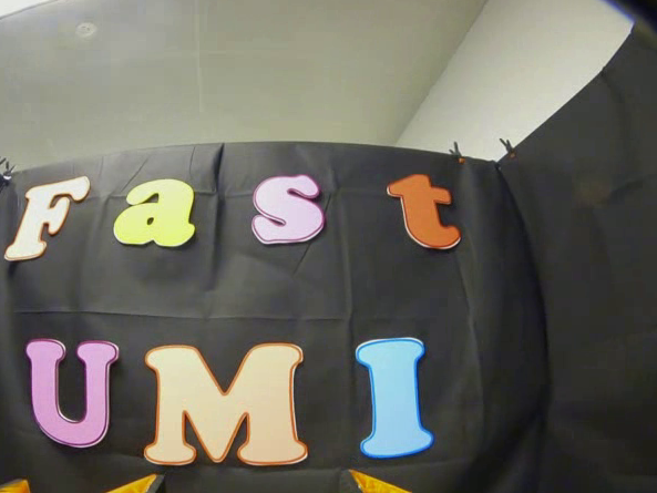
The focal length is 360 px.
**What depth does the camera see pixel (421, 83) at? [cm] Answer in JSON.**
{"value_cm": 234.8}

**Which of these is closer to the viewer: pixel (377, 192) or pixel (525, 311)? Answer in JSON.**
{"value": "pixel (525, 311)"}

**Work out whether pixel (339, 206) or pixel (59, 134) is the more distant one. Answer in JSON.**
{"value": "pixel (59, 134)"}

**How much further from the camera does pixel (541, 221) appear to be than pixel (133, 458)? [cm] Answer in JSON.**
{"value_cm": 43.5}

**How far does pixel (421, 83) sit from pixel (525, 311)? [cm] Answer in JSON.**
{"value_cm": 218.4}

